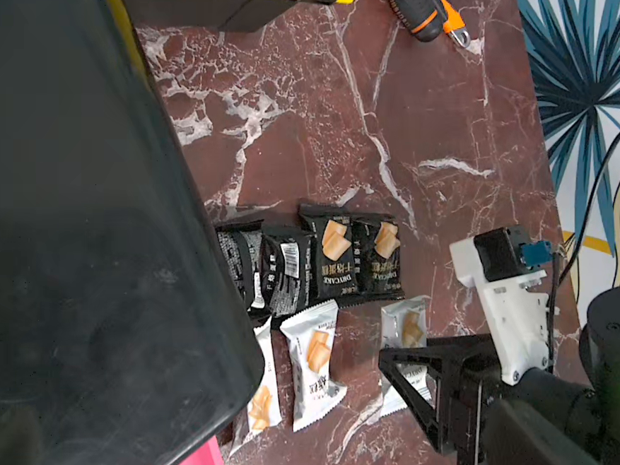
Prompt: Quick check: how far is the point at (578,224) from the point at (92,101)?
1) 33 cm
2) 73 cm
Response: 2

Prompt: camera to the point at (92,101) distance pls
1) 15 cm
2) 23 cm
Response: 1

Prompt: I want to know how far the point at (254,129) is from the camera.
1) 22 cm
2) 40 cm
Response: 2

